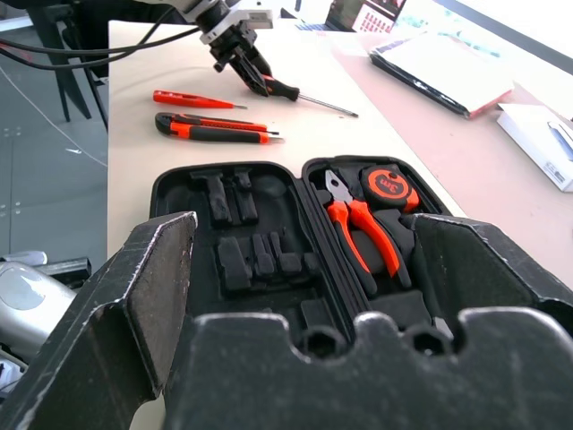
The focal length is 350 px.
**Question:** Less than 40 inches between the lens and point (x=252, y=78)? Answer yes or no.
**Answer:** Yes

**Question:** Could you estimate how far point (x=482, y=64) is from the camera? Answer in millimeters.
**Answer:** Maybe 683 millimeters.

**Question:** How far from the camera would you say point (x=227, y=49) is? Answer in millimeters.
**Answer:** 473 millimeters or so.

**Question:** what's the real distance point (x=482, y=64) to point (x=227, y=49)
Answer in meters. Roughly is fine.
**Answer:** roughly 0.50 meters

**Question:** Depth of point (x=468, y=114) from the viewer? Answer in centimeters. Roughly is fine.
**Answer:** Around 58 centimeters.

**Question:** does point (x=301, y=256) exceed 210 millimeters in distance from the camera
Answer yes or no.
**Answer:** Yes

